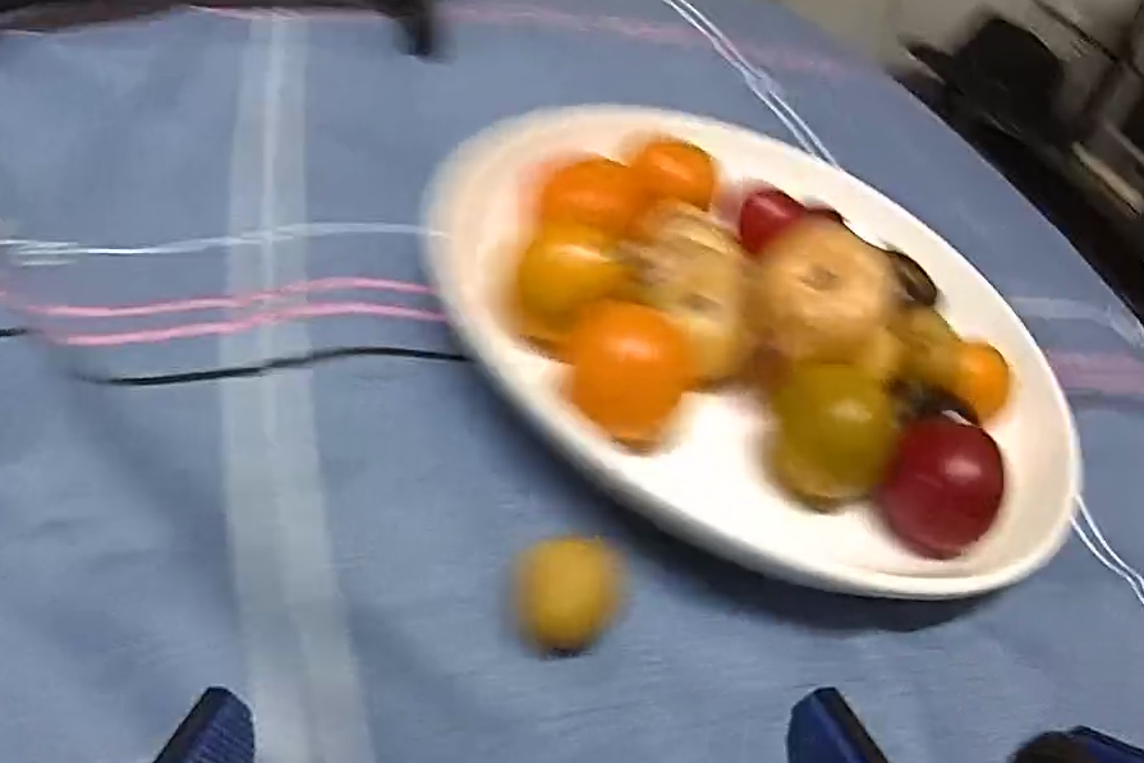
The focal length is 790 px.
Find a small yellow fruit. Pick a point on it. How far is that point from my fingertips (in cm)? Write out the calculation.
Where the fingertips would meet: at (515, 688), depth ≈ 13.1 cm
Small yellow fruit: at (570, 579), depth ≈ 18.2 cm
Ahead = object depth - fingertip depth = 18.2 - 13.1 = 5.1 cm
Right of the fingertips ≈ 1.3 cm
Down from the fingertips ≈ -1.2 cm
Straight-line distance = √(ahead² + right² + down²) = √(5.1² + 1.3² + (-1.2)²) = 5.4 cm
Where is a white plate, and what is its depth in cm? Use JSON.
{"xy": [471, 211], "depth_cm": 25.6}
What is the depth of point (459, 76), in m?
0.40
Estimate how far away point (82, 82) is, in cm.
32.7
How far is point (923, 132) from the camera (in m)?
0.48
